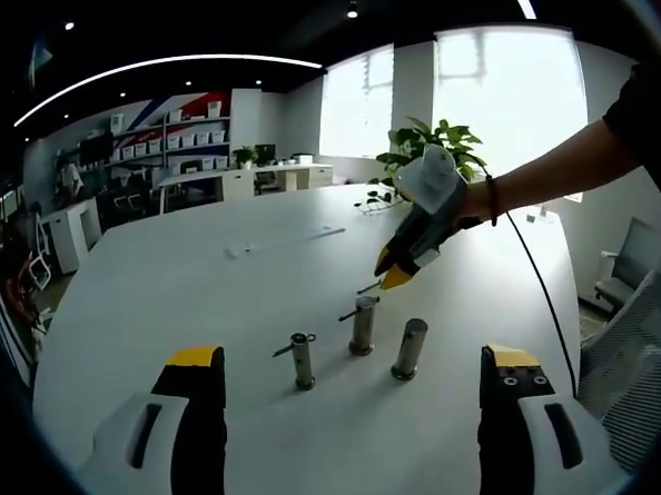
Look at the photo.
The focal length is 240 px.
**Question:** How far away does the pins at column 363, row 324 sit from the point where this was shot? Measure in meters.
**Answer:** Somewhere near 0.215 m.

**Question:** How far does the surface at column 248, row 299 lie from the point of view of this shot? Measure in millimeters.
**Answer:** Roughly 317 mm from the viewpoint.

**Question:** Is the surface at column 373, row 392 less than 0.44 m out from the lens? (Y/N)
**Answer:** Y

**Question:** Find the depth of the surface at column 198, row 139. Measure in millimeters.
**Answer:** Roughly 3961 mm from the viewpoint.

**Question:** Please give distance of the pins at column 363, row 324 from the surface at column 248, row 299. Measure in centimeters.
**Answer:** Straight line: 18.0 cm.

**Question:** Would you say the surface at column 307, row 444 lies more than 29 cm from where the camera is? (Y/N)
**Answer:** N

